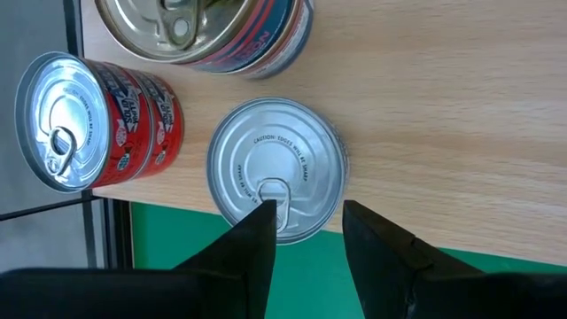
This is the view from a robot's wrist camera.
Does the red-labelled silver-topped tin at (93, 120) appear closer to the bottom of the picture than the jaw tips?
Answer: No.
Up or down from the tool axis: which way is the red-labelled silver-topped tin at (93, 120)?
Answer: Go up.
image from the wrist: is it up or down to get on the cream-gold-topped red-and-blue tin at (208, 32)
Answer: Nudge it up.
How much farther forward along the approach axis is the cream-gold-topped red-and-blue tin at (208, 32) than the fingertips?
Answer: Close to 2.6 centimetres.
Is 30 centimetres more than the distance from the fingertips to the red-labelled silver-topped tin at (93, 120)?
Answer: yes
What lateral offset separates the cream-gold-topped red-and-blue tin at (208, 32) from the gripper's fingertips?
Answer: 4.1 centimetres to the left.
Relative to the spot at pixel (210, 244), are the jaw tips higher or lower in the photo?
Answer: In the photo, the jaw tips appear higher than the spot at pixel (210, 244).
